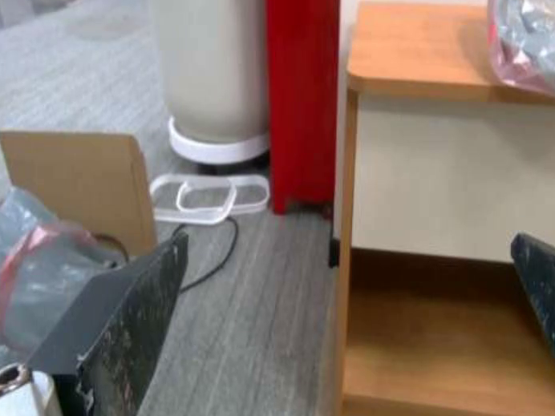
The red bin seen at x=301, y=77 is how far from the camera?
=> 0.911 m
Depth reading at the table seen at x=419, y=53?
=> 0.438 m
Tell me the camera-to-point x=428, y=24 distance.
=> 0.543 m
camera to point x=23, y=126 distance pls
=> 1.544 m
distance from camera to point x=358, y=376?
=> 0.603 m
